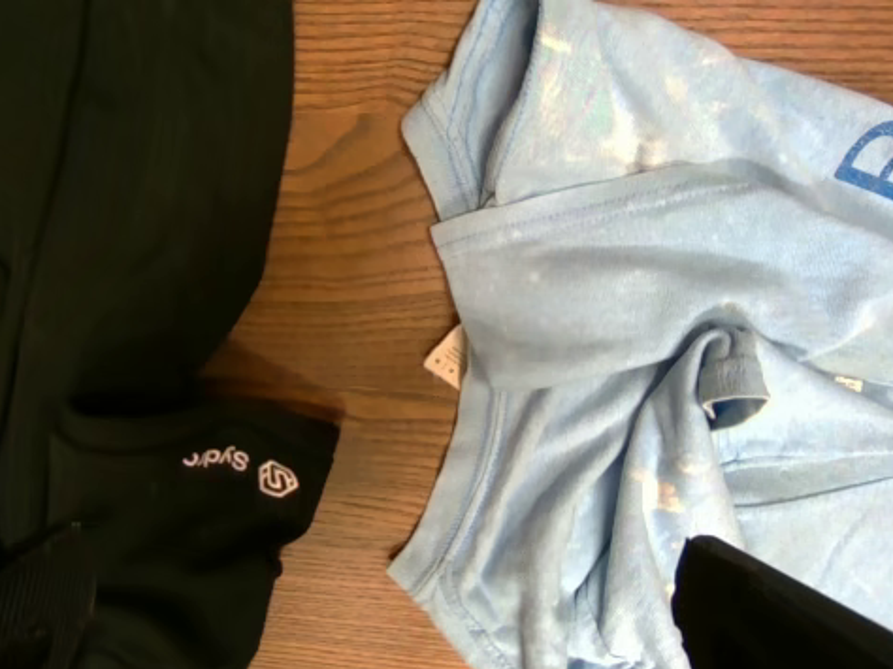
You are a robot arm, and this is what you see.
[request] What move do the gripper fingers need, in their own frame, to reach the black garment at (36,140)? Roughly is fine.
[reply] 150mm to the left; 35mm up; 200mm forward.
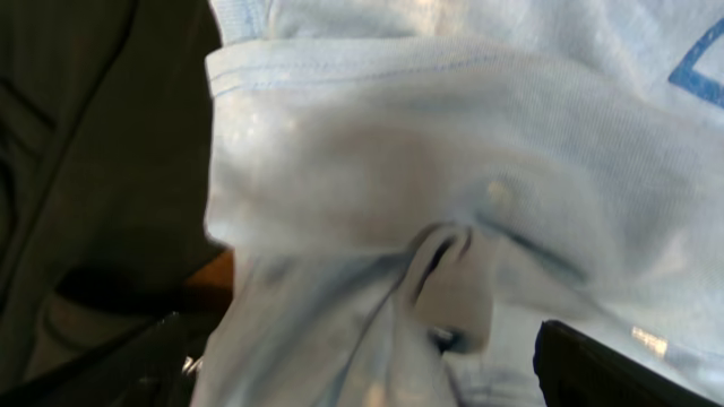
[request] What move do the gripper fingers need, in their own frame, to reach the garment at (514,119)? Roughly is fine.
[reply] 53mm to the right; 43mm up; 55mm forward.
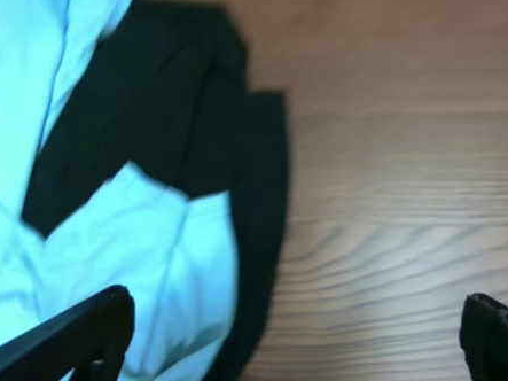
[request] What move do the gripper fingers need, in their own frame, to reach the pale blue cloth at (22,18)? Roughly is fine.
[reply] 238mm to the left; 53mm up; 271mm forward.
